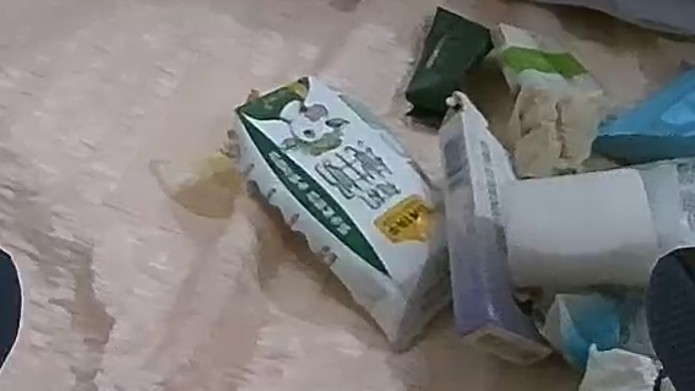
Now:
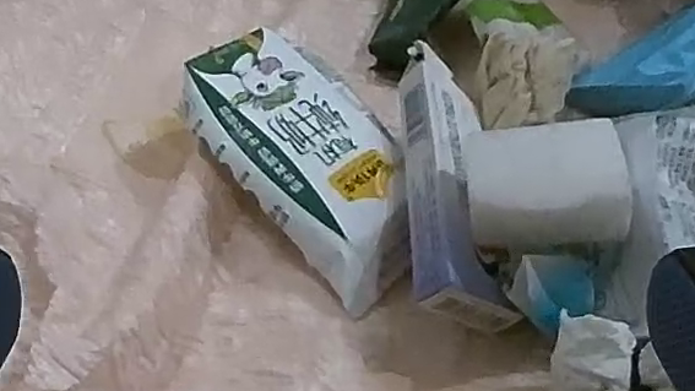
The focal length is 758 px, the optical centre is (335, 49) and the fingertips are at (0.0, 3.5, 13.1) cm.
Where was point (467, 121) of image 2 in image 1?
[503, 168]
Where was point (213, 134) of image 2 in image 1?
[264, 177]
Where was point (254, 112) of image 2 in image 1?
[302, 157]
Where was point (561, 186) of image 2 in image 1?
[592, 230]
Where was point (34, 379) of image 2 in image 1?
out of view
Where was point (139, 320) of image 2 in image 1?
[196, 352]
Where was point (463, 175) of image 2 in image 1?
[501, 220]
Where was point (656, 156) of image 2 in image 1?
[678, 202]
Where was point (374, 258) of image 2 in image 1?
[416, 295]
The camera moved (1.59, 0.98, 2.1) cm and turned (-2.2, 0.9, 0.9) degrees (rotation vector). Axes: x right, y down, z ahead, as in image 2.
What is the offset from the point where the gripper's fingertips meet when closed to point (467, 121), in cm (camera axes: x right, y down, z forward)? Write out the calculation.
Same point in image 1: (503, 168)
Lens distortion: too large to triangulate
Estimated depth ~ 32.6 cm
Right of the camera ~ 5.8 cm
Down from the camera ~ 3.2 cm
Offset = (right, down, depth) - fingertips = (5.8, 3.2, 32.6) - (0.0, 3.5, 13.1) = (5.8, -0.3, 19.5) cm
Would the fingertips close on that exact spot? no
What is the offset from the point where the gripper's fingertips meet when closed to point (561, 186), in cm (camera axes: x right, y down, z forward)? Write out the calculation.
Same point in image 1: (592, 230)
Lens distortion: too large to triangulate
Estimated depth ~ 25.3 cm
Right of the camera ~ 7.9 cm
Down from the camera ~ 4.8 cm
Offset = (right, down, depth) - fingertips = (7.9, 4.8, 25.3) - (0.0, 3.5, 13.1) = (7.9, 1.3, 12.2) cm
Would the fingertips close on that exact spot? no
